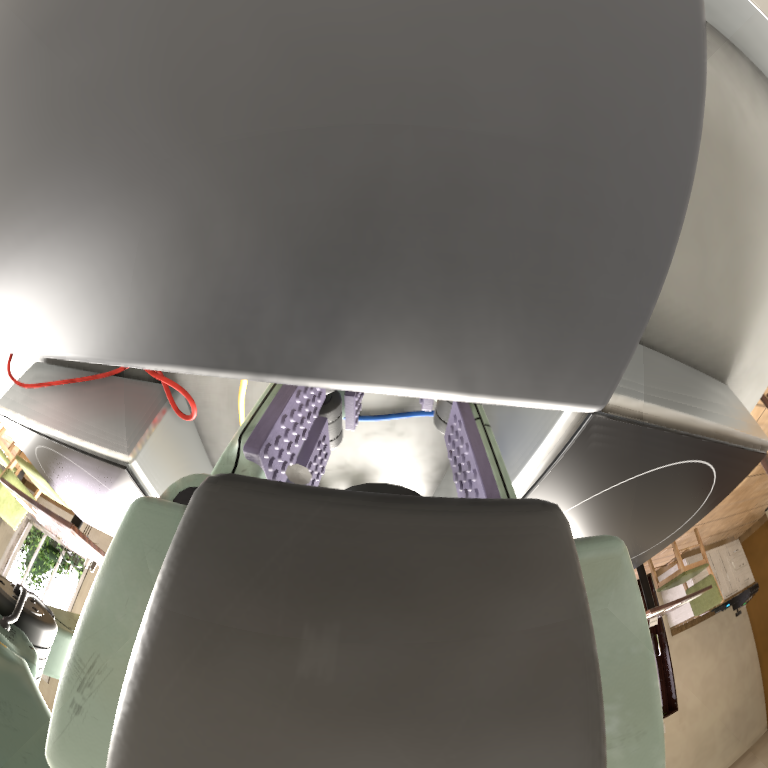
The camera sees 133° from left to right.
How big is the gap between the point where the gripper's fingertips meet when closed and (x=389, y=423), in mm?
114

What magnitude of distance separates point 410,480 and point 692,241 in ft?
0.935

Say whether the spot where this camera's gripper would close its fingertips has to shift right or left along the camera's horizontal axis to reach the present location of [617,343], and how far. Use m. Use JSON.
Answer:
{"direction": "right", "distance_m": 0.036}

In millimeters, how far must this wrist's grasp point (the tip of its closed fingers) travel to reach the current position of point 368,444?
137

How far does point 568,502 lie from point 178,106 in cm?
20.4

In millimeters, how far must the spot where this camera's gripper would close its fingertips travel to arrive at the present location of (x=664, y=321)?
191

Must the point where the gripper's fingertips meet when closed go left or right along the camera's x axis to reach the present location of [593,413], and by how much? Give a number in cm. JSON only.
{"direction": "right", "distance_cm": 7.8}

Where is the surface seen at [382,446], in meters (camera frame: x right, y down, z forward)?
(-0.001, 0.048, 0.252)

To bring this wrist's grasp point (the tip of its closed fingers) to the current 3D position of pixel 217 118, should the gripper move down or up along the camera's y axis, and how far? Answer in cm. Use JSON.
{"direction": "up", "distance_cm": 1.8}

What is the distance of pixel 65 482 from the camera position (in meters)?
0.216

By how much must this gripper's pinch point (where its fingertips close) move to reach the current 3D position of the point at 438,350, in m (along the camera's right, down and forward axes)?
(0.005, 0.012, -0.081)

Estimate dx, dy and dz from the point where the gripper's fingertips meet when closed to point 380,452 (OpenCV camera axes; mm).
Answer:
(-7, 71, 125)

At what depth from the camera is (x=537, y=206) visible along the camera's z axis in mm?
36

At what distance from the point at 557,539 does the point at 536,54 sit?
5.2cm

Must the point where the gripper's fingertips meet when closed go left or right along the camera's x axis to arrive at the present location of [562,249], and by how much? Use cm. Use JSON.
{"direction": "right", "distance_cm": 2.1}

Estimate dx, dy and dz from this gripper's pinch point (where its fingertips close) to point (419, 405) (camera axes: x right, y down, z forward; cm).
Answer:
(2.0, 3.2, 9.2)

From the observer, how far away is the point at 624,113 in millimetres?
25

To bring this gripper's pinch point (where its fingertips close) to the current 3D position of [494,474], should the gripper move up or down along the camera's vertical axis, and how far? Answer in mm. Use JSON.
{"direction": "down", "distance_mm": 38}

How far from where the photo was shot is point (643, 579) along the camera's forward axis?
1.966 meters

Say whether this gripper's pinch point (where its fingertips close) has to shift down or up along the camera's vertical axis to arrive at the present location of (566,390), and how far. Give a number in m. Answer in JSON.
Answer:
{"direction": "down", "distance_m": 0.018}
